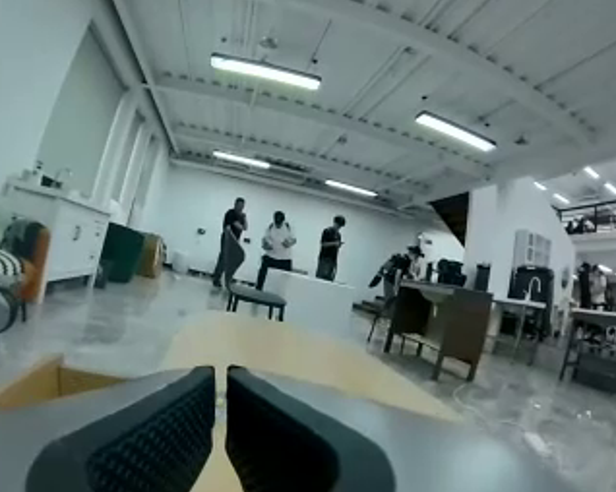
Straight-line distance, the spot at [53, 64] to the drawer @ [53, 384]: 2.4 m.
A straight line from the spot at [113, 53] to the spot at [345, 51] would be 2.5 m long.
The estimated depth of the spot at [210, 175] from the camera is 4.5 m.
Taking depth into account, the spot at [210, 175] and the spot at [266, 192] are 1.0 m apart.
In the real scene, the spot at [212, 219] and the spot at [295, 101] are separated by 2.2 m, point to point.
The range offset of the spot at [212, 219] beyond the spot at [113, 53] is 2.2 m.
